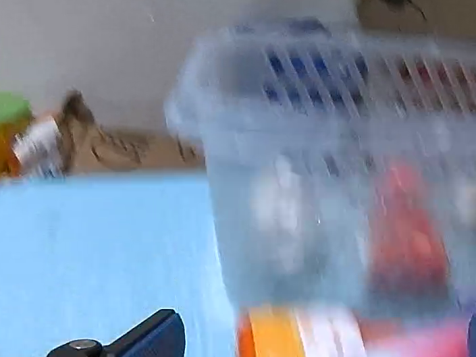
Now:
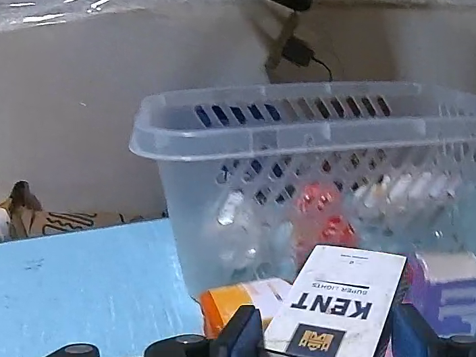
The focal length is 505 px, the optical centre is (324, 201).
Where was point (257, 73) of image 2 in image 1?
[346, 9]
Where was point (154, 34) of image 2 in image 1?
out of view
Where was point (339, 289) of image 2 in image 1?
moved
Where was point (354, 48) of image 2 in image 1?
out of view
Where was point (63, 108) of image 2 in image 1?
[130, 20]
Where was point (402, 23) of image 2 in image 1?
out of view
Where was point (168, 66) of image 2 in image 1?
out of view
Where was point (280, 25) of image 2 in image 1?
out of view
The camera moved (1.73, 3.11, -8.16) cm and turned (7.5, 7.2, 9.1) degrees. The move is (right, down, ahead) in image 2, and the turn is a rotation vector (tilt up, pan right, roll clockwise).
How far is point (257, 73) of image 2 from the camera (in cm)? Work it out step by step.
Match in image 1: (346, 9)
Lens distortion: too large to triangulate
Estimated depth ≈ 111.2 cm
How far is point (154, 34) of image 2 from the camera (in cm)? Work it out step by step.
Match in image 1: out of view, so can't triangulate
Estimated depth ≈ 100.3 cm
